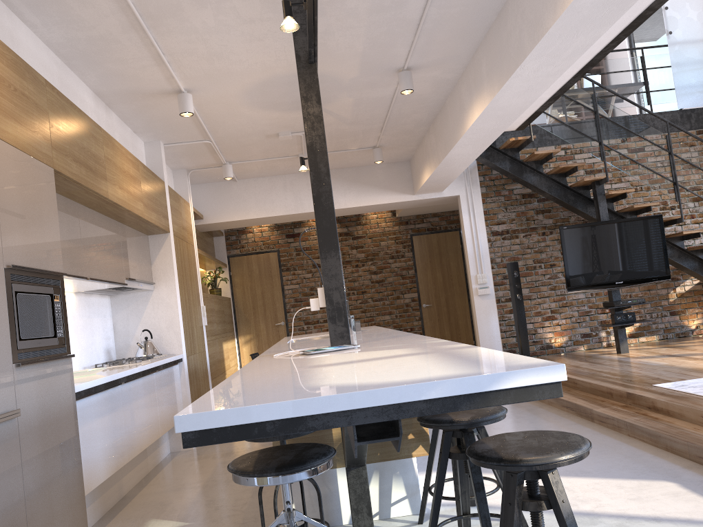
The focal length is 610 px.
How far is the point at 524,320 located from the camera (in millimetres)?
7314

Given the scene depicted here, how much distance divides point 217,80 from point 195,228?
3.58 meters

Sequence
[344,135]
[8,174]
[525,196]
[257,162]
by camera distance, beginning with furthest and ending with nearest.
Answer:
[525,196]
[257,162]
[344,135]
[8,174]

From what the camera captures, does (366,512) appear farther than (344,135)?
No

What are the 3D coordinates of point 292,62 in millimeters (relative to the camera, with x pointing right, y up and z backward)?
(-419, 1426, -4347)

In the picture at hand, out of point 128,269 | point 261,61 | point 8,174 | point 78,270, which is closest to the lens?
point 8,174

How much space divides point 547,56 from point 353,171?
428cm

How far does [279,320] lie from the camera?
365 inches

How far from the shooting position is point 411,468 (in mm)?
3113

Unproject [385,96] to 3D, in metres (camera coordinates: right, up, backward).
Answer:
(0.30, 1.44, -5.30)

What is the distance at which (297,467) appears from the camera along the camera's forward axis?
1.83m

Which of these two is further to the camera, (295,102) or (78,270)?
(295,102)

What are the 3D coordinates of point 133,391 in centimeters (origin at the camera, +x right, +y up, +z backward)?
(-149, -88, -418)

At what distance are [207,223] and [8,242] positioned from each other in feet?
16.6

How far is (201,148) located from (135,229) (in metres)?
1.29

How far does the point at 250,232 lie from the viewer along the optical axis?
9370 mm

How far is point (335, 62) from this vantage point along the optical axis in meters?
4.44

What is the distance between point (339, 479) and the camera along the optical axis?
309 centimetres

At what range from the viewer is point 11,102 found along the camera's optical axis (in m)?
2.78

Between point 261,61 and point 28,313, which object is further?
point 261,61

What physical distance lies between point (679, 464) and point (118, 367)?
377 cm

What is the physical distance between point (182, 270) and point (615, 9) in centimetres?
435

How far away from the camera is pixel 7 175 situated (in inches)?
104
